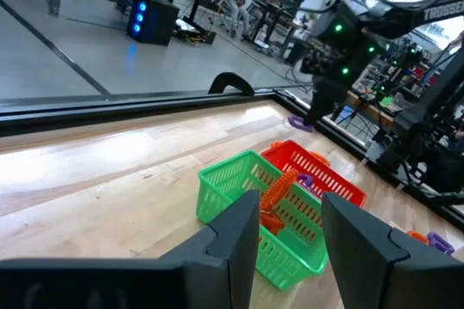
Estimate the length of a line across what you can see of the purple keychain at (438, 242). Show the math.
Real span ≈ 5.3 cm
Endpoints: (427, 236), (453, 250)
Apparent span = sqrt((453 - 427)^2 + (250 - 236)^2) = 30 px
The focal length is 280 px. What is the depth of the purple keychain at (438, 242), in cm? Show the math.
Distance from the camera = focal length * real span / apparent span = 280 * 5.3 / 30 = 49.5 cm
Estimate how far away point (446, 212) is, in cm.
68.3
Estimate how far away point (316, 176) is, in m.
0.45
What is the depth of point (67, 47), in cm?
214.7
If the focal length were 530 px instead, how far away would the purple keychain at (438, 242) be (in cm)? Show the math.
Distance from the camera = focal length * real span / apparent span = 530 * 5.3 / 30 = 93.6 cm
